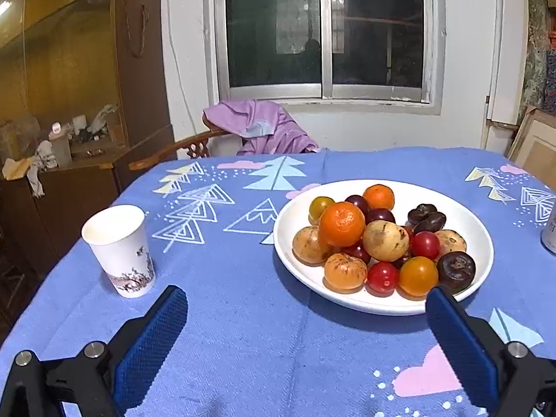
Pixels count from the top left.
camera-nearest of the tan fruit near (385, 240) and the white plate near (408, 195):
the tan fruit
object width the red tomato near (382, 275):
2.9 centimetres
the tan fruit near (385, 240) width:
4.5 centimetres
